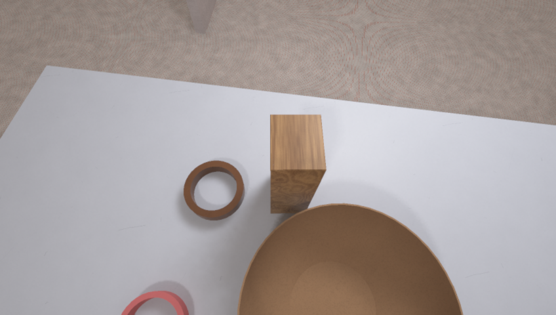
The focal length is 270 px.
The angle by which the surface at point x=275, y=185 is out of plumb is 0°.
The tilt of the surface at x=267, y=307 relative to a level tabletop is 42°.
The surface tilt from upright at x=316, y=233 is 41°.
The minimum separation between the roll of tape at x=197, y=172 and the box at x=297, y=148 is 45 mm.
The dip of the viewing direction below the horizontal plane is 65°.
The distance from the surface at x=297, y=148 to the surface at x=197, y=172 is 234 mm.
